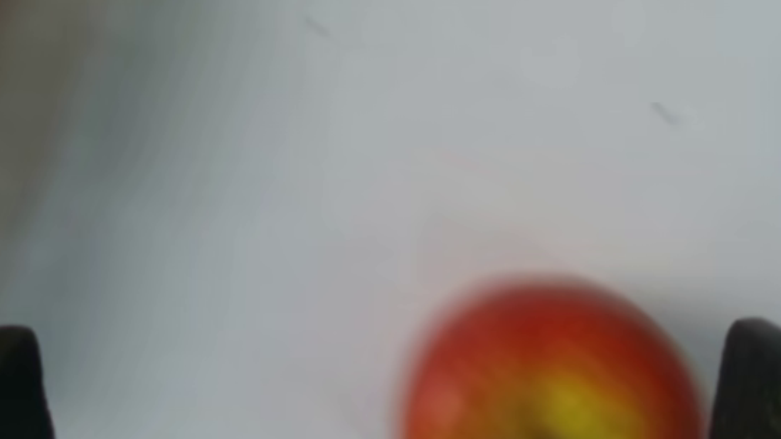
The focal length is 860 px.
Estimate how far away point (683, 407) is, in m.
0.22
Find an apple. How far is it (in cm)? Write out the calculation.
Pixel: (548, 372)
Opposite edges: (414, 373), (686, 373)
Size in pixels = 686 − 414 = 272 px
Physical size ≈ 7.0 cm
Depth = focal length × physical size / size in pixels = 860 × 7.0 / 272 = 22.1 cm
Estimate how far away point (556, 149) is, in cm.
28.6
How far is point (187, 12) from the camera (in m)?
0.29
